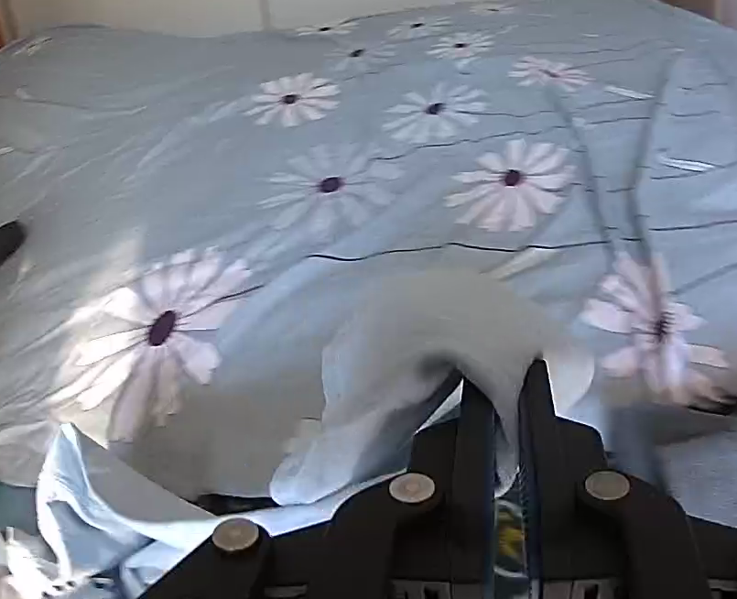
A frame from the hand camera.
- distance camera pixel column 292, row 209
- 63.9cm
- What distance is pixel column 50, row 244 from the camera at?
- 72.9cm
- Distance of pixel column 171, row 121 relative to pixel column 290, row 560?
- 106.4cm
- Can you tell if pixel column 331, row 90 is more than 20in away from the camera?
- yes
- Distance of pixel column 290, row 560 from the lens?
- 7.7cm
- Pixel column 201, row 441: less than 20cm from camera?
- no
